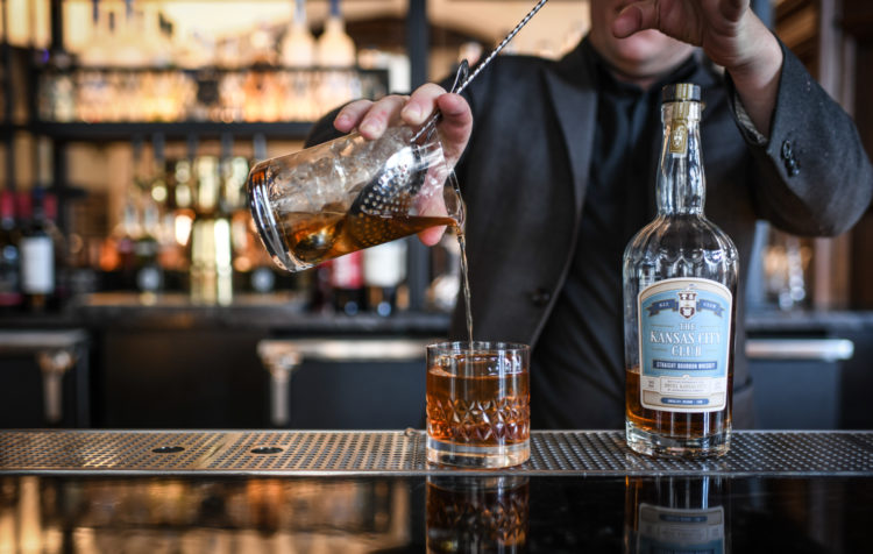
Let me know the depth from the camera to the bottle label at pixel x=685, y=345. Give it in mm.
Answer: approximately 936 mm
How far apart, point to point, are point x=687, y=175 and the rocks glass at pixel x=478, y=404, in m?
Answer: approximately 0.265 m
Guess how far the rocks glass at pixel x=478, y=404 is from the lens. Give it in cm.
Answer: approximately 90.8 cm
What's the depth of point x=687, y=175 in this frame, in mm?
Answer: approximately 983 mm
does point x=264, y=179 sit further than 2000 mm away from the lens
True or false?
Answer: false
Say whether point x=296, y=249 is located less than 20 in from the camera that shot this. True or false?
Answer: false
